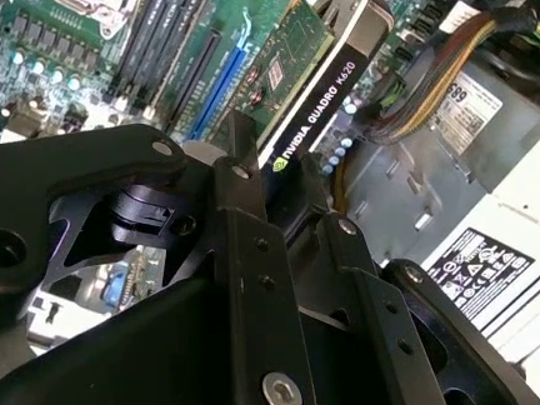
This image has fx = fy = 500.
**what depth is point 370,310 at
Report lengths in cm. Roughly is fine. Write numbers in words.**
Nine centimetres

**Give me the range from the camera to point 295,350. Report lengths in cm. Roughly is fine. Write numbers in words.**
Seven centimetres

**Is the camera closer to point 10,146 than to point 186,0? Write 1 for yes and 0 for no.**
1

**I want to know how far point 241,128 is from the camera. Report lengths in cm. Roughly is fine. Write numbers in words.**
Fourteen centimetres

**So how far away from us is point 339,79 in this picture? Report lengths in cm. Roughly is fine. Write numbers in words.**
Thirteen centimetres

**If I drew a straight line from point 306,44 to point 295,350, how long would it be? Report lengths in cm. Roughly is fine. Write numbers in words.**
Nine centimetres

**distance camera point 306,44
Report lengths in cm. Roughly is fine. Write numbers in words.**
Thirteen centimetres

